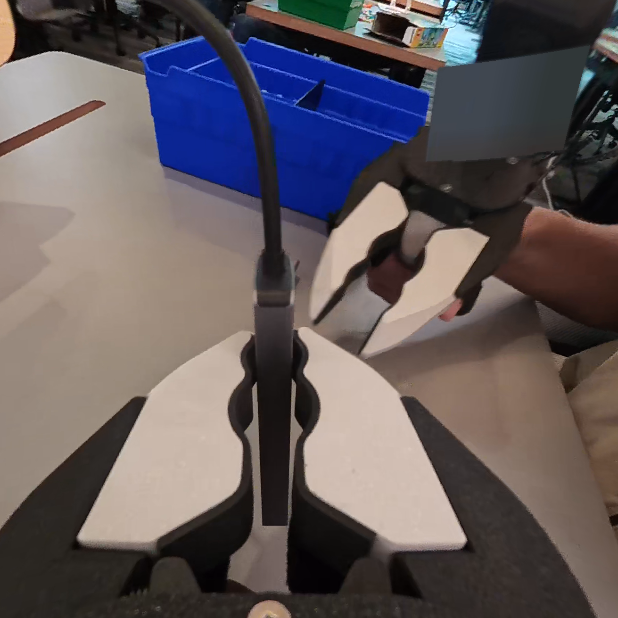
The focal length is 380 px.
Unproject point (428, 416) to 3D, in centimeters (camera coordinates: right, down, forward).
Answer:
(2.7, 2.6, 8.9)

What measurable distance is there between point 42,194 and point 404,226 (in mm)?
343

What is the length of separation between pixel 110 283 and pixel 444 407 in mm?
278

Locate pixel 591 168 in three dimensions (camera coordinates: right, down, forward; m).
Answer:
(2.226, -1.068, 3.482)

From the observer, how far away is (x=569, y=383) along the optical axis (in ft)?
1.201

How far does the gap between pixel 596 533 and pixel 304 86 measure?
1.861ft

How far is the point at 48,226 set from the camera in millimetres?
329

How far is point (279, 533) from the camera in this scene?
18.9 centimetres

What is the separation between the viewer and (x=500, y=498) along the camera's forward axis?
0.069 m

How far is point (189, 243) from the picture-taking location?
362mm

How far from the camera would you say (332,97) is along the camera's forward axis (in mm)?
555

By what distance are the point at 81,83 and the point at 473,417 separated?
687 millimetres

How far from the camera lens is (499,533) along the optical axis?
62 millimetres

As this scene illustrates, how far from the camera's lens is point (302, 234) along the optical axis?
0.421m

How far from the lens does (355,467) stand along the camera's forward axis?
0.240 feet

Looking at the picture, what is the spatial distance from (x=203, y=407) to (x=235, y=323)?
0.215m

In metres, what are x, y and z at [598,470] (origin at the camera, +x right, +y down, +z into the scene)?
(0.219, 0.126, 0.297)
